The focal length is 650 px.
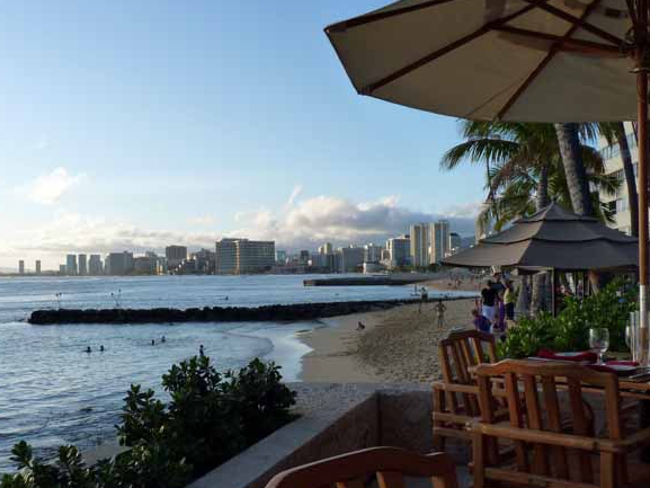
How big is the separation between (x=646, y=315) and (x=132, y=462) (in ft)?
8.63

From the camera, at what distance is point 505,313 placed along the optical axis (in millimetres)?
20691

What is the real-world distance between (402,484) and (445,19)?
9.34ft

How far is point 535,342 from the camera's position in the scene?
15.9 ft

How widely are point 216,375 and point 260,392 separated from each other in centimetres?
34

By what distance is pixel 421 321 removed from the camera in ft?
114

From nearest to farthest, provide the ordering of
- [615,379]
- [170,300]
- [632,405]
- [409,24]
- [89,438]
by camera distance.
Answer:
1. [615,379]
2. [409,24]
3. [632,405]
4. [89,438]
5. [170,300]

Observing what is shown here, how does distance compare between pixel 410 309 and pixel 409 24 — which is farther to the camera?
pixel 410 309

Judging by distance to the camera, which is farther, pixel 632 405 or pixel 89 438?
pixel 89 438

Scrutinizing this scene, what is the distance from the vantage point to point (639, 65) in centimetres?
364

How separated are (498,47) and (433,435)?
101 inches

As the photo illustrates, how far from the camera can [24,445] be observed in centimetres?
253

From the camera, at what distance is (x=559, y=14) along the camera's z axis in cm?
385

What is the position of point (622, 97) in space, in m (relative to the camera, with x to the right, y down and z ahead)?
(2.17, -1.07, 4.68)

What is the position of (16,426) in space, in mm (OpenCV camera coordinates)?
(-6248, 3705, 13239)

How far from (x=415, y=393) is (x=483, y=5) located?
8.32 feet

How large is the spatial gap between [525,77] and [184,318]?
44517 mm

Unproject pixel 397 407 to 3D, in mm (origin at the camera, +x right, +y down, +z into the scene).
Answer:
(508, 1149, 4503)

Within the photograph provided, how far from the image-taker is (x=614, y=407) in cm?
244

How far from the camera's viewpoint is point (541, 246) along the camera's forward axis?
23.1ft

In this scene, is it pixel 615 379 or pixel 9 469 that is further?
pixel 9 469

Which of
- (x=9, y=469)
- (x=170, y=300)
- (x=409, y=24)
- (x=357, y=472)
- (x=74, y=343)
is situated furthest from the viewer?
(x=170, y=300)

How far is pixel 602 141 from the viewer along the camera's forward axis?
61983mm
